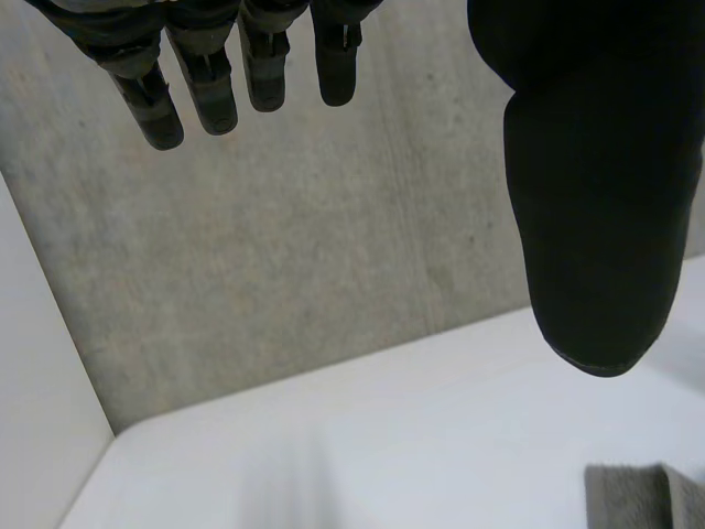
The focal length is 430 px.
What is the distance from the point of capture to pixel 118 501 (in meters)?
0.534

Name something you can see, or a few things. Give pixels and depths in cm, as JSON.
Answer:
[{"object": "towel", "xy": [644, 495], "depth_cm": 35.7}]

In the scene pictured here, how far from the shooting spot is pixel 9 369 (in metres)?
0.516

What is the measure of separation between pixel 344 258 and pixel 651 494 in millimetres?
490

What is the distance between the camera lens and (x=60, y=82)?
595 mm

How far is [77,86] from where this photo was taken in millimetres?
599

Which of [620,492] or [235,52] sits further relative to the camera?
[235,52]

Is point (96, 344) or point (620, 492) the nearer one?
point (620, 492)

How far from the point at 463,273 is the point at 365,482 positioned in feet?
1.335

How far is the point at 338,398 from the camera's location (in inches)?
25.34

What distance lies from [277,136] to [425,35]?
27.6cm

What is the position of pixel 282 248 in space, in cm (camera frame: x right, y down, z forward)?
(-11.4, -3.2, 69.5)

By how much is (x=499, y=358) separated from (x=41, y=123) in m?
0.740

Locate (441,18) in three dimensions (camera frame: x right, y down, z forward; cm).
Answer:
(13.4, -38.4, 65.8)

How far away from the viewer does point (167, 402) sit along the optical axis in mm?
720

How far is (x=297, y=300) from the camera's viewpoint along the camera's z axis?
2.357 ft

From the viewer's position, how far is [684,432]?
17.64 inches

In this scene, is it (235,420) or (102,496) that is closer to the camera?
(102,496)
